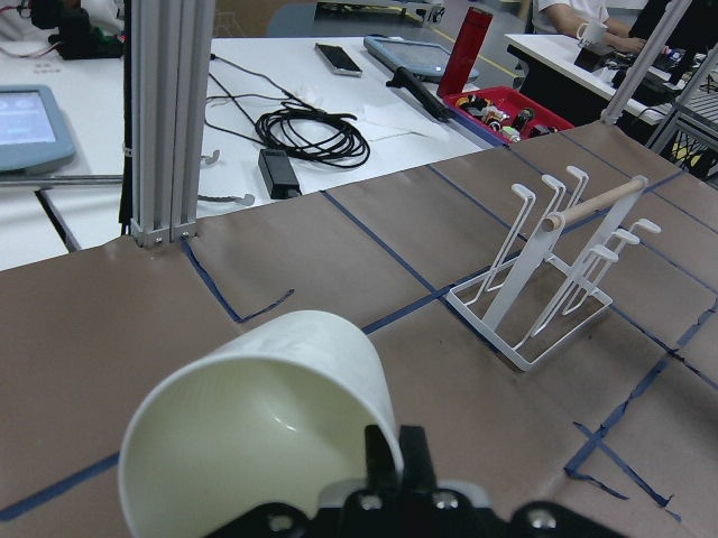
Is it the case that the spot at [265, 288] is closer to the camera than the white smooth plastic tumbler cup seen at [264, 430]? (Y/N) N
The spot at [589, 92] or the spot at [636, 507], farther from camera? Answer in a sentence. Of the spot at [589, 92] and the spot at [636, 507], the one with the larger depth is the spot at [589, 92].
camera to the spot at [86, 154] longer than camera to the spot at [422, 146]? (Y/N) N
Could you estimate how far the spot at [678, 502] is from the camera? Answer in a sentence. The photo places the spot at [678, 502] at a depth of 0.520 m.
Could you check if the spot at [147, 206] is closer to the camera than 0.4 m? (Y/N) N
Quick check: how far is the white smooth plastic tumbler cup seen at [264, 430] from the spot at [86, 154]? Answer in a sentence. The vector from the white smooth plastic tumbler cup seen at [264, 430] to the spot at [86, 154] has a length of 0.737 m.
